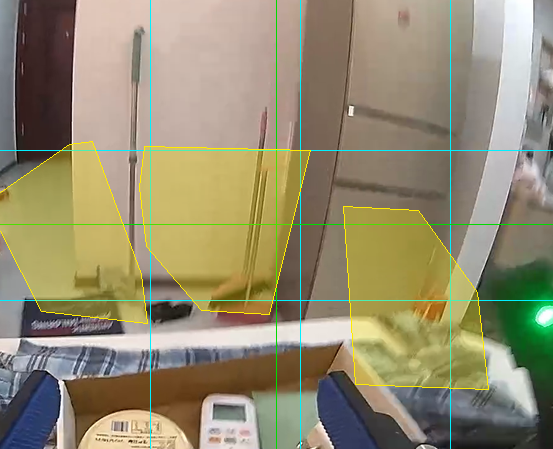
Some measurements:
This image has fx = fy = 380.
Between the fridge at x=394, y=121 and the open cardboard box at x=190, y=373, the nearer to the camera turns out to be the open cardboard box.
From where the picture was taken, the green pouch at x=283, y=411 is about 27.7 cm away.
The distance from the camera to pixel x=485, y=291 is 240.2 cm.
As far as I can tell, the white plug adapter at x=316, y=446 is 24.1 cm from the camera.
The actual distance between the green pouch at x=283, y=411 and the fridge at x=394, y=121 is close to 115.5 cm.
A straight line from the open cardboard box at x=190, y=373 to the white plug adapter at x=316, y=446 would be 11.1 cm long.
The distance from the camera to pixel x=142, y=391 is 24.8 cm.
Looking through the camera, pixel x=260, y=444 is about 24.5 cm away.
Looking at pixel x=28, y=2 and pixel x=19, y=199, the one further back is pixel x=28, y=2.
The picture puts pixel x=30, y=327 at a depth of 125.7 cm.
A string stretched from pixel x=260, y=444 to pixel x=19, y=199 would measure 314.1 cm.
